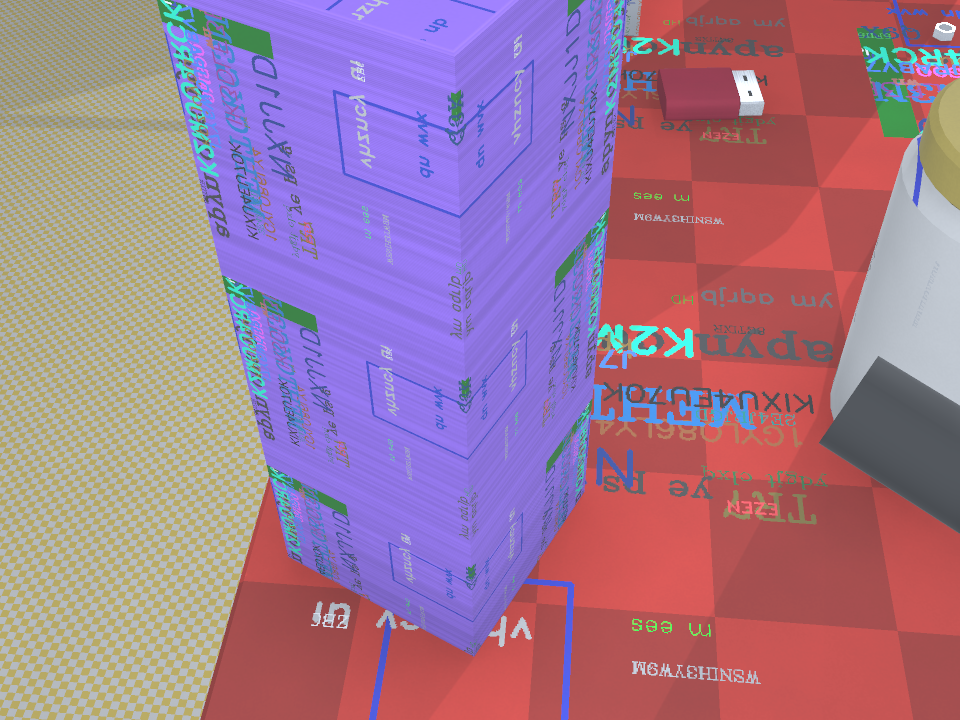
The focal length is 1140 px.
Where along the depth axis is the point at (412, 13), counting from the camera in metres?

0.206 m

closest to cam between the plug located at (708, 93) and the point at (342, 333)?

the point at (342, 333)

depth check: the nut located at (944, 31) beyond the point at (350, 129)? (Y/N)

Y

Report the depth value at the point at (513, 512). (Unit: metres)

0.326 m

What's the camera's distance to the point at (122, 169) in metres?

1.802 m

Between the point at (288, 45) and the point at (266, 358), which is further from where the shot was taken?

the point at (266, 358)

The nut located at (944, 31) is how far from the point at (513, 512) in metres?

0.404 m

